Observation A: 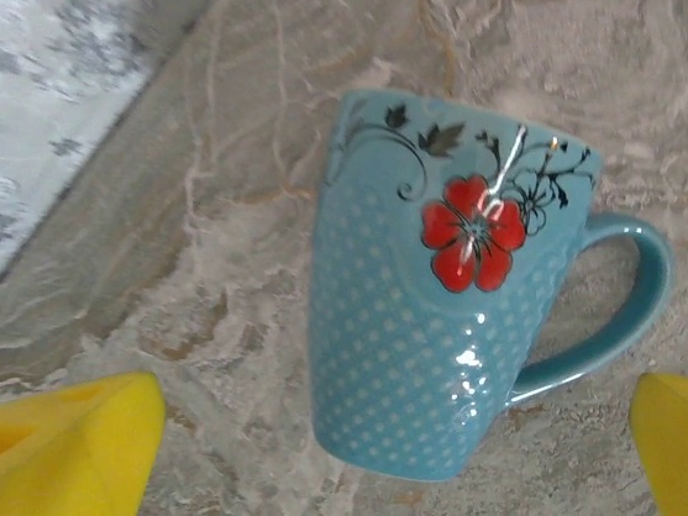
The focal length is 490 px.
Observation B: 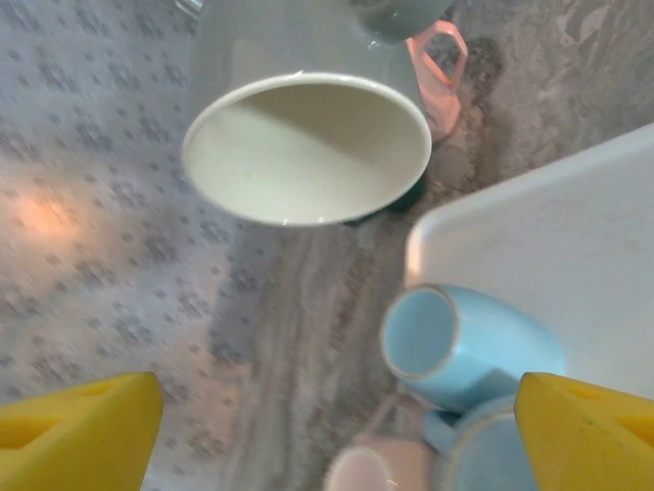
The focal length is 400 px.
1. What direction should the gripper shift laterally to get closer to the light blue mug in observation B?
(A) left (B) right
B
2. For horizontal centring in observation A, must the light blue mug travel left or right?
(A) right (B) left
B
